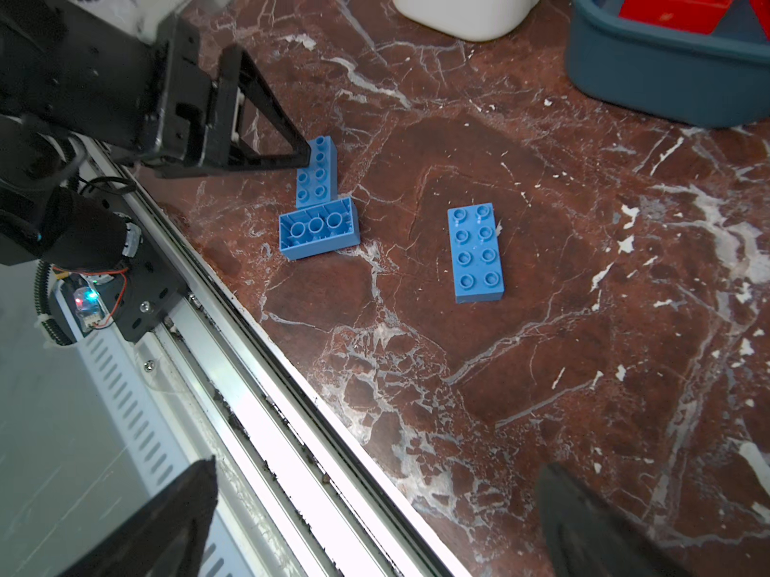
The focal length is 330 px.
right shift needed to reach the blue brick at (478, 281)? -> Yes.
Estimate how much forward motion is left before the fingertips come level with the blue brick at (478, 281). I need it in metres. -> 0.138
